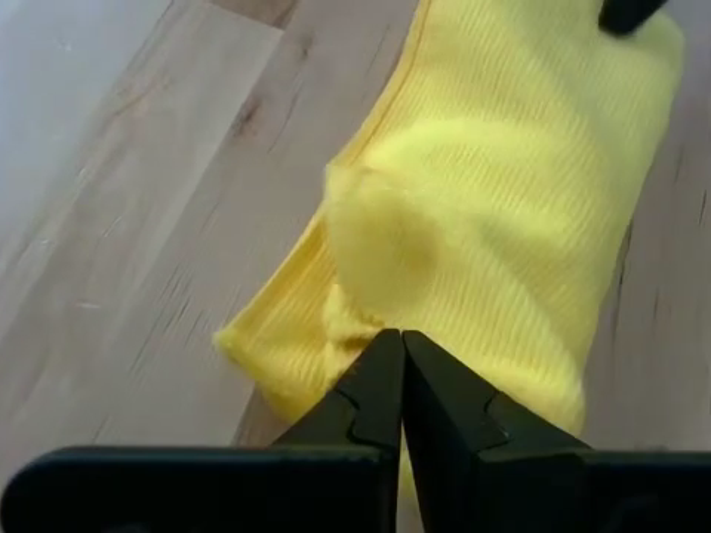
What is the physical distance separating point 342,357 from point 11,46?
0.538ft

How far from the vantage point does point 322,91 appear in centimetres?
18.2

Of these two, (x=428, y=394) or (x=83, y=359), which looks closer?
(x=428, y=394)

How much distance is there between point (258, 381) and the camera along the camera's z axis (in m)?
0.131

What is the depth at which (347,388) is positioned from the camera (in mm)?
76

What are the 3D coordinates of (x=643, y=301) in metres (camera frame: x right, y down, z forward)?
(0.103, 0.012, 0.168)

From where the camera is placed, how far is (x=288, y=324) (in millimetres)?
128

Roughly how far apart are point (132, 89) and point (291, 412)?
126 mm

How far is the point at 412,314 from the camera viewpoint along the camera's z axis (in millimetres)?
117

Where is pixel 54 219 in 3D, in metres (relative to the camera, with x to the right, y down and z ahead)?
(-0.095, -0.015, 0.153)

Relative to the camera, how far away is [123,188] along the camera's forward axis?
0.159 meters

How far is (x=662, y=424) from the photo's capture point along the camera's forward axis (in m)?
0.155

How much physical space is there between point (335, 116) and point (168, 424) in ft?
0.389

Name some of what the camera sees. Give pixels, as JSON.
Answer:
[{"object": "yellow cloth", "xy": [480, 208]}]

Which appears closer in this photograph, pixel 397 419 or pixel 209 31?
pixel 397 419

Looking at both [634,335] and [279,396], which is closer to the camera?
[279,396]

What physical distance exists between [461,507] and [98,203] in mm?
145

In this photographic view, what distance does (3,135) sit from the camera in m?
0.160
